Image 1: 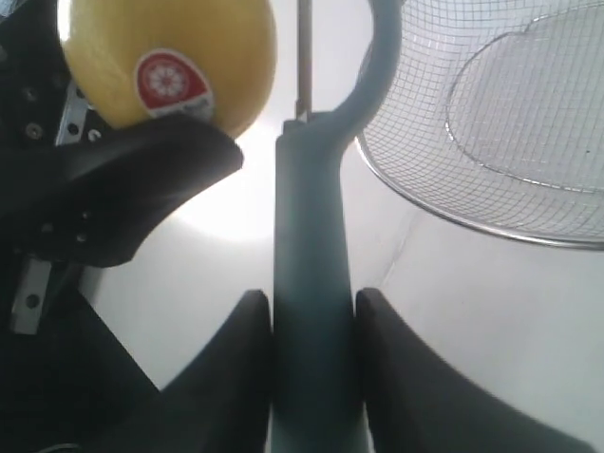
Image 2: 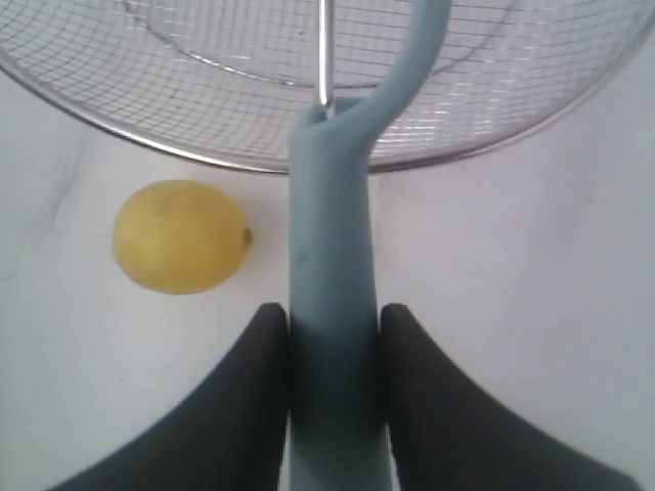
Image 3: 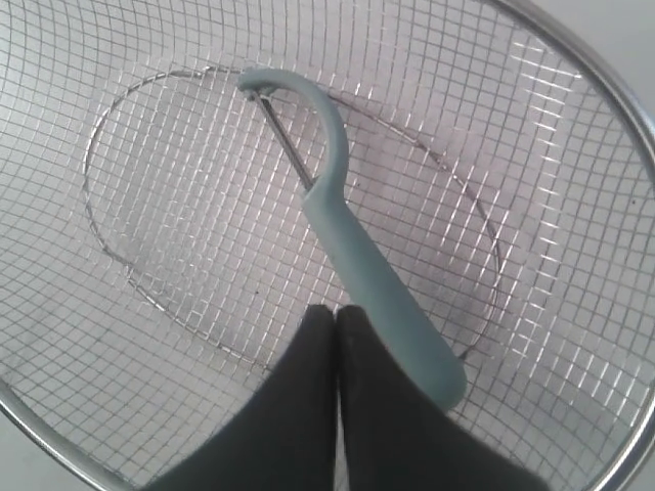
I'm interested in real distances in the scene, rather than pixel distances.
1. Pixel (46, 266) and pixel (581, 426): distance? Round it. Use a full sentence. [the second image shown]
The actual distance between pixel (46, 266) and pixel (581, 426) is close to 31 cm.
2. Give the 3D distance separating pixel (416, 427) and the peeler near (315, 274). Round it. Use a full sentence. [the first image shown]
Between pixel (416, 427) and the peeler near (315, 274), the distance is 5 cm.
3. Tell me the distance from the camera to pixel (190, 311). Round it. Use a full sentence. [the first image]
The distance from the camera to pixel (190, 311) is 58 cm.
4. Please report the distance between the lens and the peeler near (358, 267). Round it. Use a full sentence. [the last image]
The camera is separated from the peeler near (358, 267) by 19 cm.
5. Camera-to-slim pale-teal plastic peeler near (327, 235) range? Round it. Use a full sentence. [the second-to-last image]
Relative to the camera, the slim pale-teal plastic peeler near (327, 235) sits at a depth of 11 cm.
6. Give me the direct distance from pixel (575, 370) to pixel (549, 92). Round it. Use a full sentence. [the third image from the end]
The segment joining pixel (575, 370) and pixel (549, 92) has a length of 18 cm.
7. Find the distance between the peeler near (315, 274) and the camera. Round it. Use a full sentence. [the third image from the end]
The z-distance from the camera to the peeler near (315, 274) is 10 cm.
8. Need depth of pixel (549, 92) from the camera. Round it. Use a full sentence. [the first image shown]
The estimated depth of pixel (549, 92) from the camera is 32 cm.
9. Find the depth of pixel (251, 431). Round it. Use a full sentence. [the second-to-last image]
The distance from the camera to pixel (251, 431) is 7 cm.
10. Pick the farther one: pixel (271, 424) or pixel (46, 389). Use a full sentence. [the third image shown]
Given pixel (271, 424) and pixel (46, 389), the farther one from the lens is pixel (46, 389).
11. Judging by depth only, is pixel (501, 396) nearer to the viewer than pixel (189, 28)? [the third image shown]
Yes
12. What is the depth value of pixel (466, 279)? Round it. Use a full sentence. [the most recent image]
The camera is separated from pixel (466, 279) by 20 cm.
